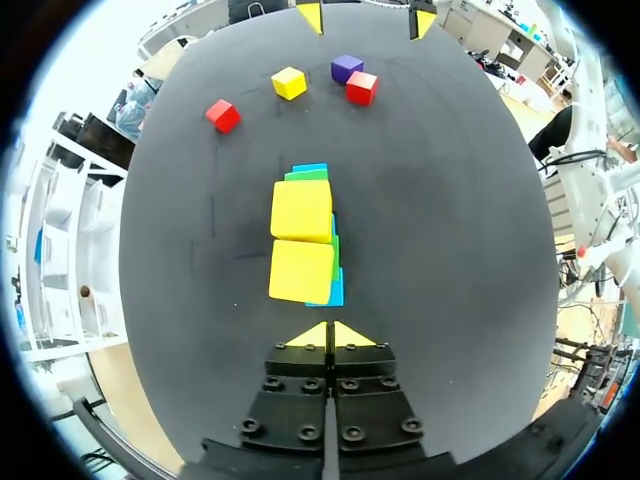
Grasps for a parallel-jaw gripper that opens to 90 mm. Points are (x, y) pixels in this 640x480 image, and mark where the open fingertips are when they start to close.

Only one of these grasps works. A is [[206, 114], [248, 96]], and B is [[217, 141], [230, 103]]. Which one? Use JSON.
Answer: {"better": "B", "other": "slips"}

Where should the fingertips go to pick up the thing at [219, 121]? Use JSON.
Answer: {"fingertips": [[205, 129], [249, 109]]}

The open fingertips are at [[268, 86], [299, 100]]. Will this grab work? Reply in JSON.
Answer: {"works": true}

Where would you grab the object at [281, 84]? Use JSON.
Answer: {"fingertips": [[274, 98], [305, 78]]}

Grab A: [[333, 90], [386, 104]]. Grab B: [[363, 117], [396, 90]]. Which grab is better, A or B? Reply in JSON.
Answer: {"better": "A", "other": "slips"}

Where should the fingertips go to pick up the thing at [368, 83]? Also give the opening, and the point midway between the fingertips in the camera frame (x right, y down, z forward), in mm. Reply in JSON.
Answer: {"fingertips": [[346, 108], [380, 82]], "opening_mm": 73, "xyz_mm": [43, -185, 208]}

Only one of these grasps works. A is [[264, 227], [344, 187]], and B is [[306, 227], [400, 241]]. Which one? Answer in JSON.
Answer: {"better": "A", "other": "finger_hits_object"}

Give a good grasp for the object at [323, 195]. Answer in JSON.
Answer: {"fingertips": [[270, 245], [352, 247]]}

